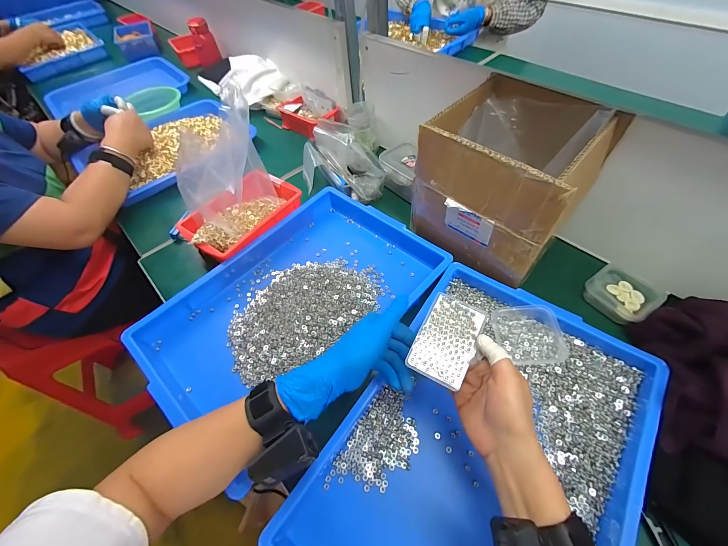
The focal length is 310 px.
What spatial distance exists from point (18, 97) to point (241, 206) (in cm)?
129.8

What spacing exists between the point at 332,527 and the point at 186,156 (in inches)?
28.74

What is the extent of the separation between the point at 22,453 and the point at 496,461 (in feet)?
5.913

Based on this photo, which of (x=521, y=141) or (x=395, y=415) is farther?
(x=521, y=141)

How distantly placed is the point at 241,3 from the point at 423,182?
865mm

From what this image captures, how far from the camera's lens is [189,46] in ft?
3.498

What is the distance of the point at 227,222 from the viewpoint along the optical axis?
21.35 inches

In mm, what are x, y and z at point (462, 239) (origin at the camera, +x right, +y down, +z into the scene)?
(153, -52, 478)

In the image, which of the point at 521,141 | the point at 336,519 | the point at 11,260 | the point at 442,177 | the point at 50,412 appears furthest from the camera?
the point at 50,412

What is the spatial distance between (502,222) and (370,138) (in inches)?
16.55

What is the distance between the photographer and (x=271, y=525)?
31.1 cm

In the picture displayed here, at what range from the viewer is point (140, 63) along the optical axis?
1.096 m

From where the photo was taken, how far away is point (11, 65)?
42.66 inches

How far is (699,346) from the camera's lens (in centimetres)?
36.4

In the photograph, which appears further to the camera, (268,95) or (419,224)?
(268,95)

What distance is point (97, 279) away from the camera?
0.726 meters

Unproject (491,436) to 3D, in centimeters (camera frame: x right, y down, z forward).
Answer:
(11.8, 15.1, 28.4)

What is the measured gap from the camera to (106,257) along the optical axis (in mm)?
748

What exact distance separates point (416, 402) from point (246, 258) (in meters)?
0.370

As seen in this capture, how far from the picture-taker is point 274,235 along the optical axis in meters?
0.572

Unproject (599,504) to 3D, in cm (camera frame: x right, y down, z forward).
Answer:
(25.3, 24.9, 33.1)

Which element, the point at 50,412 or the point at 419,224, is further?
the point at 50,412

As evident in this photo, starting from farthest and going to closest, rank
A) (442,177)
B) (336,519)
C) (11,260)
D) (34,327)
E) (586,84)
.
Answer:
(586,84) → (34,327) → (11,260) → (442,177) → (336,519)
